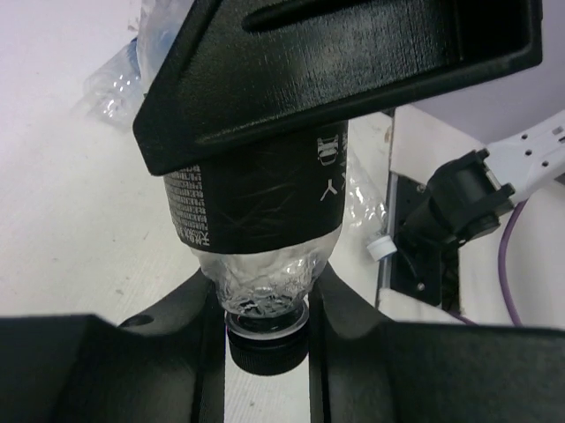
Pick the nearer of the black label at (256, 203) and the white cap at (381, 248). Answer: the black label
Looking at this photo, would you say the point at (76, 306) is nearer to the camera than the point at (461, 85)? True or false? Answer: false
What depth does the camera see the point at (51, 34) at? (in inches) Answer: 17.4 in
